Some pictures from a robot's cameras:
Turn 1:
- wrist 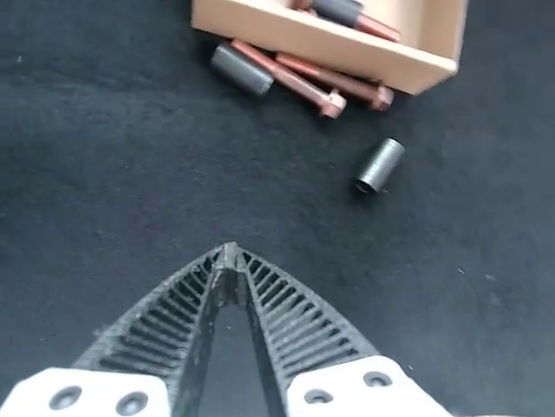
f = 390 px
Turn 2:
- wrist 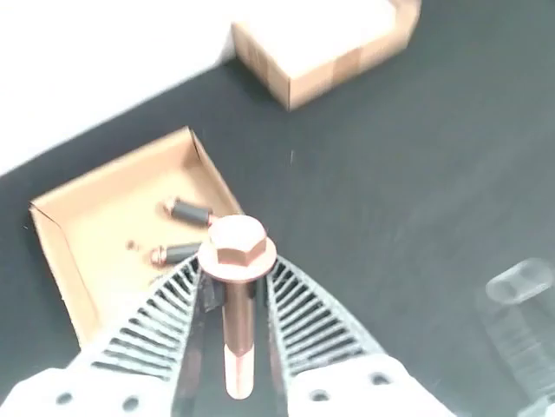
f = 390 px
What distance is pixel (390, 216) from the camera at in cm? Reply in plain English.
Pixel (390, 216) sits about 44.6 centimeters away.
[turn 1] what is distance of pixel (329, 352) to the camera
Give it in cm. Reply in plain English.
Around 8.6 centimeters.
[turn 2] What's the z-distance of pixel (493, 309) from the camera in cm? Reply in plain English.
39.1 centimeters or so.
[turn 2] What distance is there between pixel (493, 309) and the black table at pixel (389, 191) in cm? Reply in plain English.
Straight line: 15.9 centimeters.
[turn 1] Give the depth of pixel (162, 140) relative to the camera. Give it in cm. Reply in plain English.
It's 21.6 centimeters away.
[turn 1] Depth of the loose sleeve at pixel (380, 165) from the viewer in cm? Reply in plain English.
Estimated at 24.0 centimeters.
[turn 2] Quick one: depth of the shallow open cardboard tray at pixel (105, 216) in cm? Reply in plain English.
About 45.0 centimeters from the camera.
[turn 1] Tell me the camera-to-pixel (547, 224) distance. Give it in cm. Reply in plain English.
It's about 27.5 centimeters away.
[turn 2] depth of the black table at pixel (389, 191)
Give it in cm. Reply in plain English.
The depth is 46.2 centimeters.
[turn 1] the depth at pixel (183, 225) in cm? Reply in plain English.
21.4 centimeters, roughly.
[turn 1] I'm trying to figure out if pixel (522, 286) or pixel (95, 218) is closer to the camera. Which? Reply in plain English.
Pixel (95, 218) sits closer.
